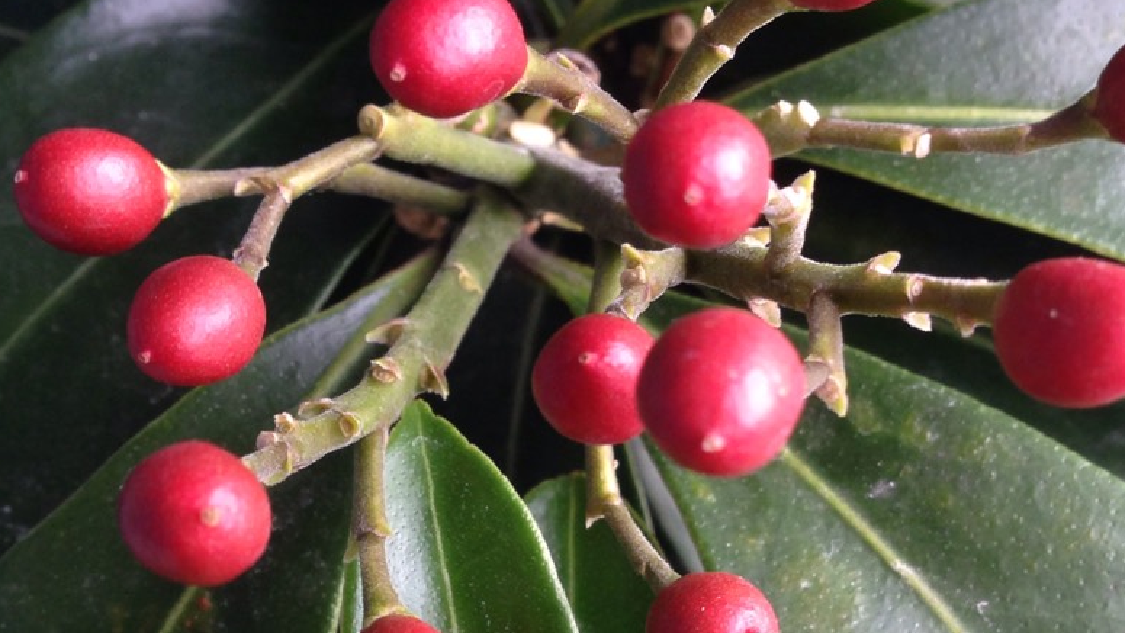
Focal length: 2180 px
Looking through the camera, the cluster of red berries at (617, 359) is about 115 mm away.
